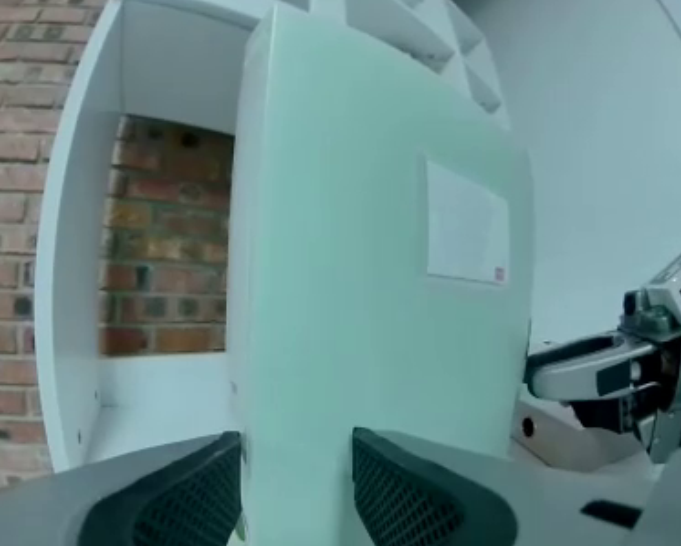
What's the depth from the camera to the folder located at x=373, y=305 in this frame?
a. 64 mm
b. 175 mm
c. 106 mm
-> c
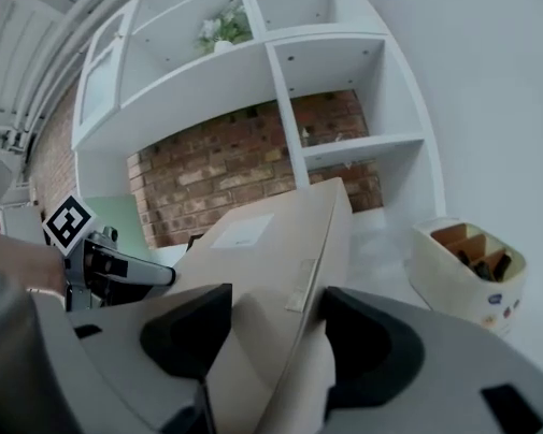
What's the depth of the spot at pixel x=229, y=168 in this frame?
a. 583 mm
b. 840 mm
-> a
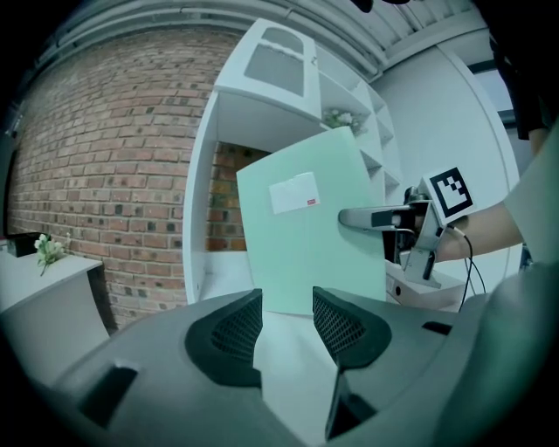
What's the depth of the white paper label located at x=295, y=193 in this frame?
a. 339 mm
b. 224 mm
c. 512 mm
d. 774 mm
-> b
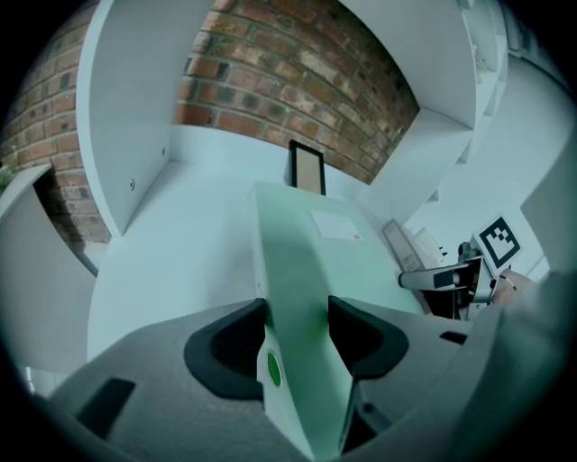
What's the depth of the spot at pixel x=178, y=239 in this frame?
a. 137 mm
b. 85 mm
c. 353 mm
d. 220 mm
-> a
